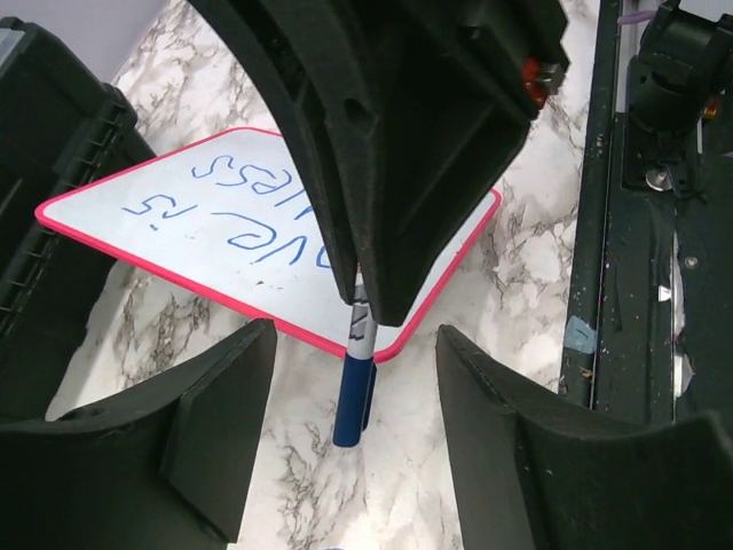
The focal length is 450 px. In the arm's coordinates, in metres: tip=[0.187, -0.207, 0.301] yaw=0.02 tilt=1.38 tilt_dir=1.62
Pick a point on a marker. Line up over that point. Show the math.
Marker: at (360, 367)
Going straight down, the gripper lands at: (359, 351)
Offset right in the image ~ 0.000 m
Offset up in the image ~ -0.004 m
Image right, in the arm's axes = (cos(yaw), sin(yaw)) = (cos(0.02), sin(0.02)) = (1.000, 0.020)
Image up, in the arm's axes = (-sin(yaw), cos(yaw)) = (-0.020, 1.000)
Move = offset right * image right + offset up * image up = 0.000 * (1.000, 0.020) + (-0.004) * (-0.020, 1.000) = (0.000, -0.004) m
Target = tip + move = (0.187, -0.207) + (0.000, -0.004) = (0.187, -0.211) m
Distance to move = sqrt(0.000**2 + (-0.004)**2) = 0.004 m
Already lined up (within 0.02 m)? 0.004 < 0.02, so yes
